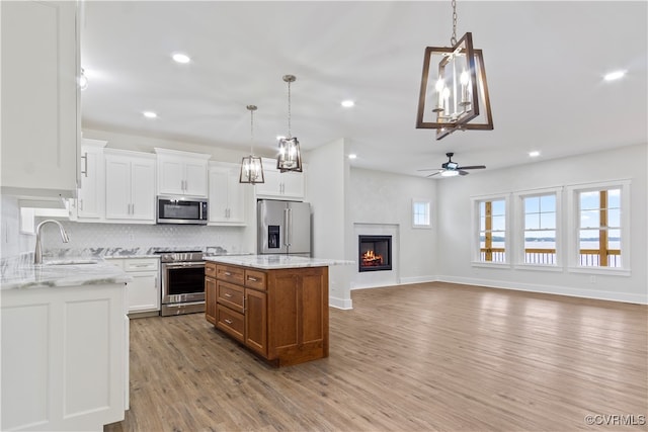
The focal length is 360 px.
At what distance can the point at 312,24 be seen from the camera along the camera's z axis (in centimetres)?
275

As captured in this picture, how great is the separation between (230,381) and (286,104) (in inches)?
122

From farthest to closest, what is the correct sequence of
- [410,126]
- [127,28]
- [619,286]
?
[619,286] → [410,126] → [127,28]

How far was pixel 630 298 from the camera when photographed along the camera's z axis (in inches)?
251

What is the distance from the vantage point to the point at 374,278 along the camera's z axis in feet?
27.7

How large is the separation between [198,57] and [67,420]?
286 centimetres

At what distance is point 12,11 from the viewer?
1802mm

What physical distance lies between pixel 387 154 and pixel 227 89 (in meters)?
3.85

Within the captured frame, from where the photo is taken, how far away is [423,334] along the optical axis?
4.27 meters

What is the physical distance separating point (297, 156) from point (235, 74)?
40.4 inches

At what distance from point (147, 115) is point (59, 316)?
3600 mm

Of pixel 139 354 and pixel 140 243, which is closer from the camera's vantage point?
pixel 139 354

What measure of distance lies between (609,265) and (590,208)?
1.36 m

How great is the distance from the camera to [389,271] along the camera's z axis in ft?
28.7

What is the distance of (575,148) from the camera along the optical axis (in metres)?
6.56

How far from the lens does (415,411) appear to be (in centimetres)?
238

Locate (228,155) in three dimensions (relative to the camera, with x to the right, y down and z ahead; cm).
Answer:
(-173, -110, 652)

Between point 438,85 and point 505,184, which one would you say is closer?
point 438,85

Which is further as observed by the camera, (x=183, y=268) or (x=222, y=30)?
(x=183, y=268)

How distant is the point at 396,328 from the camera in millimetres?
4555

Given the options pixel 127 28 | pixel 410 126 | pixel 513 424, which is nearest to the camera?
pixel 513 424

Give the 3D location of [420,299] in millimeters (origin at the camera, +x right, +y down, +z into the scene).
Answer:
(1793, 1559, 6672)

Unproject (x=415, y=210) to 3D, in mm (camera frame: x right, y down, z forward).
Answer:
(2380, -131, 9344)
